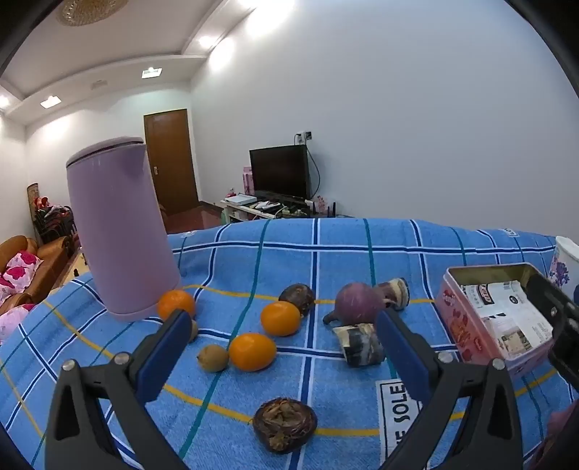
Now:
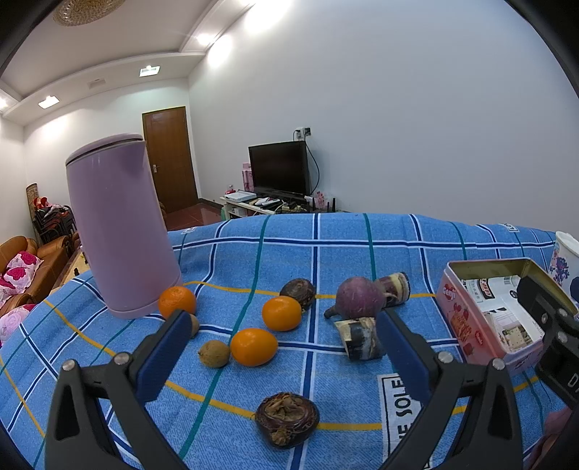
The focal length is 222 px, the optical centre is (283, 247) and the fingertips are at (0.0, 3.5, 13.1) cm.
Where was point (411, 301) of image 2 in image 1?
[411, 307]
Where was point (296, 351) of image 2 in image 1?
[295, 357]
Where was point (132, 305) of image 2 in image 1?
[131, 308]
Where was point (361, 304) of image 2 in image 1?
[360, 310]
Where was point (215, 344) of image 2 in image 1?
[214, 348]
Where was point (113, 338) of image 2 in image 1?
[112, 340]
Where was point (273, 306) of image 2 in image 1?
[271, 311]
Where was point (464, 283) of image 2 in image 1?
[463, 289]
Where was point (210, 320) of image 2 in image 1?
[209, 324]
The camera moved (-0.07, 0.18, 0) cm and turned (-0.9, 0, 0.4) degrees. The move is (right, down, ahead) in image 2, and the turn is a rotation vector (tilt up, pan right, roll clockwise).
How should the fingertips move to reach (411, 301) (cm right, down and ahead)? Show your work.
Match in image 1: (411, 307)
Lens distortion: too large to triangulate
Depth by eye ≈ 23.2 cm
Right of the camera ≈ 15.7 cm
Down from the camera ≈ 6.6 cm
Offset = (right, down, depth) - fingertips = (15.7, 6.6, 23.2) - (0.0, 3.5, 13.1) = (15.7, 3.1, 10.1) cm
Between the fingers? no
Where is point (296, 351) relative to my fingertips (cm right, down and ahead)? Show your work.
Match in image 1: (295, 357)
Lens distortion: small
Without the rotation = (295, 357) rotated by (0.9, 0, -0.4) degrees = (296, 353)
Parallax in y = 353 - 351 = 2 px, too small to triangulate
Depth by eye ≈ 19.1 cm
Right of the camera ≈ 1.3 cm
Down from the camera ≈ 9.8 cm
Offset = (right, down, depth) - fingertips = (1.3, 9.8, 19.1) - (0.0, 3.5, 13.1) = (1.3, 6.3, 6.0) cm
Between the fingers? no
